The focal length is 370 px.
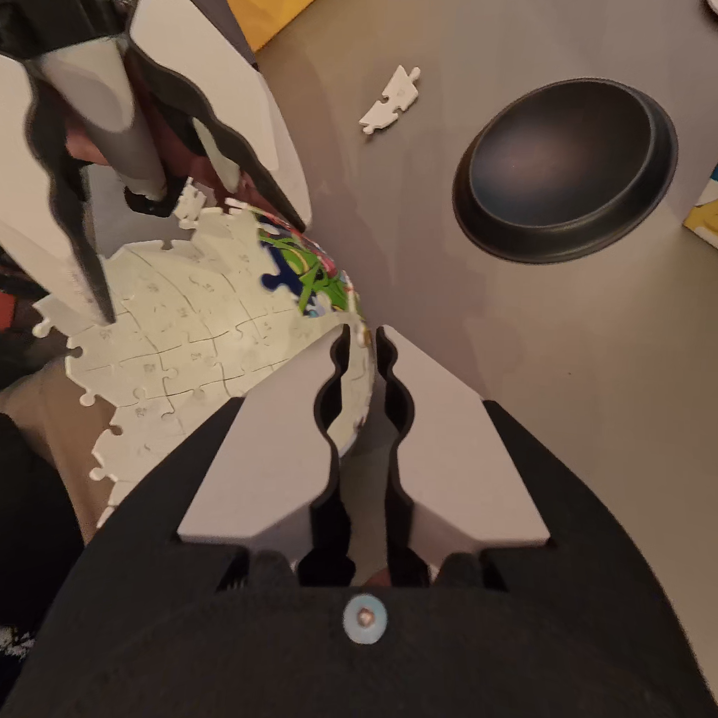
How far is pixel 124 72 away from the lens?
0.482ft

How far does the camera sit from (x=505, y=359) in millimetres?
163

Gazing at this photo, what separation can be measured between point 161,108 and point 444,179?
135 millimetres

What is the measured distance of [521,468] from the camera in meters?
0.08

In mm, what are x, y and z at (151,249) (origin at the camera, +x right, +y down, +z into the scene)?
(-92, -48, 168)

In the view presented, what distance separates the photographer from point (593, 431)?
0.14m

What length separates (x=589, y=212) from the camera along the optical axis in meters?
0.15

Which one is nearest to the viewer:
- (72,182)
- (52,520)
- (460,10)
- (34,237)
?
(34,237)

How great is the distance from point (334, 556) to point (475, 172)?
19.6cm

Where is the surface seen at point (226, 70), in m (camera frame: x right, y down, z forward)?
(-0.046, -0.100, 0.131)

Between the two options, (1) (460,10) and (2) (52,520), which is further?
(2) (52,520)

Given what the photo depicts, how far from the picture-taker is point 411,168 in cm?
20.9

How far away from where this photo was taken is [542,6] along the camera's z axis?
195 millimetres

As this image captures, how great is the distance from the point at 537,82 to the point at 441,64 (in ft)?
0.20

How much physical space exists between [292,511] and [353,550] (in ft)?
0.41

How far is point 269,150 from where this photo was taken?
5.09 inches

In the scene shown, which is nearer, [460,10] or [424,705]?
[424,705]

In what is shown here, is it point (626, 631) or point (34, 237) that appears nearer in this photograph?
point (626, 631)

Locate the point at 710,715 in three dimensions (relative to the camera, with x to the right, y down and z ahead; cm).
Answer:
(4.3, 4.4, 4.4)

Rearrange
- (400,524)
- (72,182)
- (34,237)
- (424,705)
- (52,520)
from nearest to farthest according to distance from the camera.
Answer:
1. (424,705)
2. (400,524)
3. (34,237)
4. (72,182)
5. (52,520)

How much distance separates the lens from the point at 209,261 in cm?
16.6

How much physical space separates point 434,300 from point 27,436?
356 millimetres
